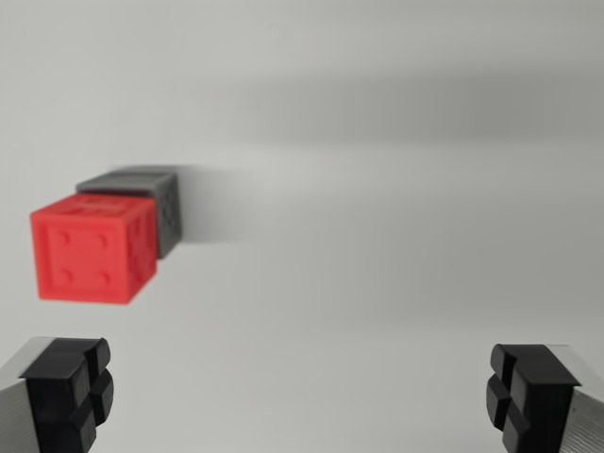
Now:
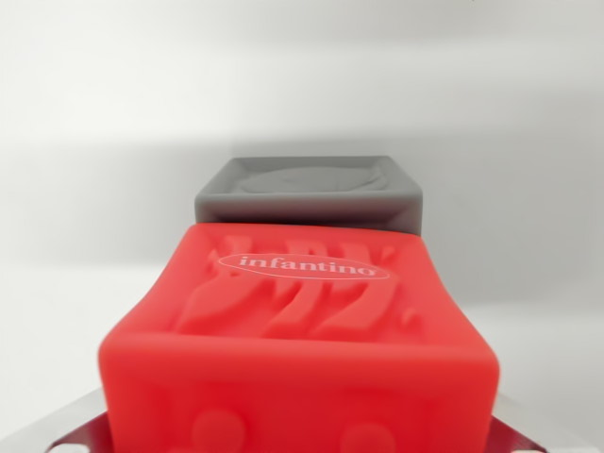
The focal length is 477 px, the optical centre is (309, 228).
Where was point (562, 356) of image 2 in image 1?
[266, 265]
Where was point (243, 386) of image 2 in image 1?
[66, 225]
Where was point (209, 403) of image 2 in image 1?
[59, 230]
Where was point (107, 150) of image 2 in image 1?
[54, 168]
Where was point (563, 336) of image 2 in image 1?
[265, 255]
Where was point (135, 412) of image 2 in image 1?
[41, 232]
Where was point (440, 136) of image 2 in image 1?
[197, 163]
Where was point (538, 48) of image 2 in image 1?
[232, 128]
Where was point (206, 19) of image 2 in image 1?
[94, 115]
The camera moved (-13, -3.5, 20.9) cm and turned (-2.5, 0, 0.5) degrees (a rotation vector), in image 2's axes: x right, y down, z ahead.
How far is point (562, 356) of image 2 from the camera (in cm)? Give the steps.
Match in image 1: (266, 265)
Lens distortion: small
Without the rotation = (266, 265) rotated by (2.5, 0, -0.5) degrees = (266, 244)
Shift in x = 266 - 562 = -296 px
Pixels from centre = 266 - 309 = -43 px
Depth = (focal length * move right - pixels from centre * move ahead) / shift = (477 * (-13) - (-43) * 20.9) / (-296) = (-6201 - (-898.7)) / (-296) = -5302.3 / (-296) = 17.9 cm
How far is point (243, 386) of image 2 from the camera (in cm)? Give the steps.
Match in image 1: (66, 225)
Lens distortion: small
Without the rotation = (66, 225) rotated by (2.5, 0, -0.5) degrees = (66, 206)
Shift in y = 206 - 386 = -180 px
Pixels from centre = 206 - 228 = -22 px
Depth = (focal length * move down - pixels from centre * move ahead) / shift = (477 * (-3.5) - (-22) * 20.9) / (-180) = (-1669.5 - (-459.8)) / (-180) = -1209.7 / (-180) = 6.7 cm
